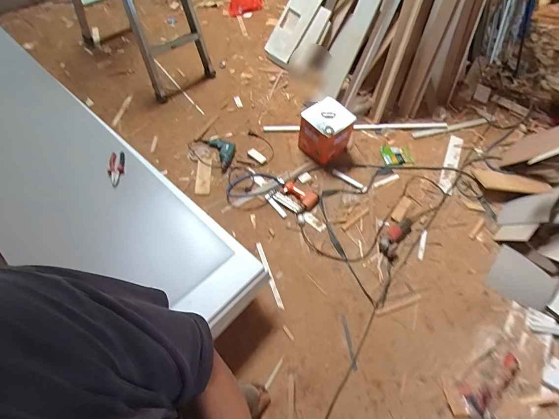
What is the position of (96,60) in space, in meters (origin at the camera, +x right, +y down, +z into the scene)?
(-1.372, -1.117, 2.377)

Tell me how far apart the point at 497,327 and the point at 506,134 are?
1.318 meters

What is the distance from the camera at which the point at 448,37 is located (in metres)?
1.924

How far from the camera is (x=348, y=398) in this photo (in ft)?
4.045

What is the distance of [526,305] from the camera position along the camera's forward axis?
4.692ft

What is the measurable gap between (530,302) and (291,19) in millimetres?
2266

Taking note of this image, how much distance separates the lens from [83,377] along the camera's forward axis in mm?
203

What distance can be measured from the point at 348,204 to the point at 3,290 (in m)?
1.640

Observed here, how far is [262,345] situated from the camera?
132.0 centimetres

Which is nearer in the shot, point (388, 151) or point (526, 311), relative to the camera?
point (526, 311)

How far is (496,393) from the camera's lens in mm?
1194

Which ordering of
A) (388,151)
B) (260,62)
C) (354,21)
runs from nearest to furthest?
(388,151) → (354,21) → (260,62)

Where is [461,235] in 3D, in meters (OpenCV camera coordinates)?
(0.948, 0.137, 1.646)

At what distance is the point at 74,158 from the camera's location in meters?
1.440

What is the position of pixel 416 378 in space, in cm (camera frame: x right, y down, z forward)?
(54.6, 67.5, 126.5)

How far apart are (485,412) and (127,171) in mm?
1737

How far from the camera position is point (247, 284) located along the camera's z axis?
46.85 inches

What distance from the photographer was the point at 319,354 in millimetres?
1315

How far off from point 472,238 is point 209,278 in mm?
1339

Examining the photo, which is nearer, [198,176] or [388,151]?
[198,176]

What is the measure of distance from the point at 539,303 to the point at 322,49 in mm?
2013

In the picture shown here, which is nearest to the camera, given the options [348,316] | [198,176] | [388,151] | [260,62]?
[348,316]

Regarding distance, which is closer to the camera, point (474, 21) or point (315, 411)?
point (315, 411)
